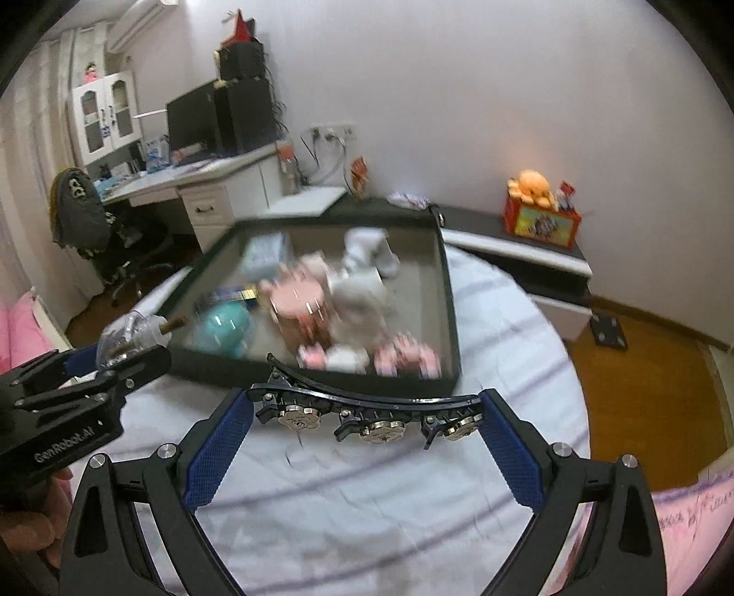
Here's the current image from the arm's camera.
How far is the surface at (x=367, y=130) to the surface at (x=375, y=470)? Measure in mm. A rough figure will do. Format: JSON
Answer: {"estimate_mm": 1356}
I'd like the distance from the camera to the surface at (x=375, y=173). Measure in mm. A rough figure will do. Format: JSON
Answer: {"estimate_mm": 1264}
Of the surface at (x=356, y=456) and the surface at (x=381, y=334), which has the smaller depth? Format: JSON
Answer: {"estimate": "surface at (x=356, y=456)"}
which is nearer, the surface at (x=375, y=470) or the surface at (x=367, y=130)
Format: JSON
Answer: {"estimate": "surface at (x=375, y=470)"}
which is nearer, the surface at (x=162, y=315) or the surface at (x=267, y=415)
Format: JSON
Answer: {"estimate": "surface at (x=267, y=415)"}
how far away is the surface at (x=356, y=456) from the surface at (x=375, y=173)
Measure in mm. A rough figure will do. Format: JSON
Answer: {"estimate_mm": 1343}
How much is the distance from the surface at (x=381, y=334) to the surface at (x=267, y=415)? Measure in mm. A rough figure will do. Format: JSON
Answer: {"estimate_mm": 147}
